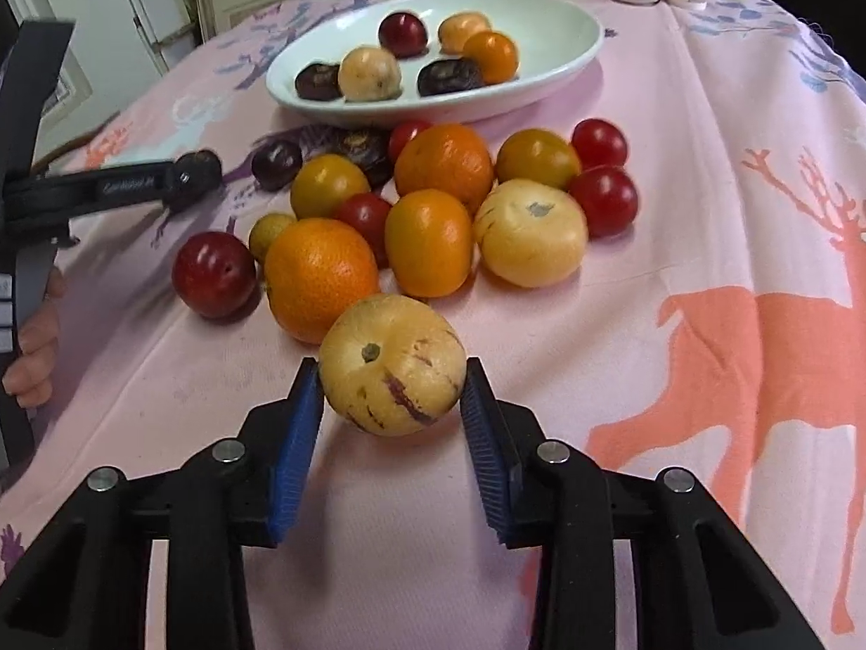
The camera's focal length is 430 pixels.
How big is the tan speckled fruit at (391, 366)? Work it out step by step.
Physical span ≈ 3.6 cm
Endpoints: (351, 421), (433, 311)
Span in pixels = √((433 − 351)² + (421 − 311)²) = 137 px
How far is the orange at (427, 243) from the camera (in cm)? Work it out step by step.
Physical span ≈ 3.2 cm
Endpoints: (386, 243), (473, 243)
Span in pixels = 473 − 386 = 87 px
Depth = focal length × physical span / span in pixels = 430 × 3.2 / 87 = 15.8 cm
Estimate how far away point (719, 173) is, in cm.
17.2
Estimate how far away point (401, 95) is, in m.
0.284
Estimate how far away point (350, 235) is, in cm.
15.4
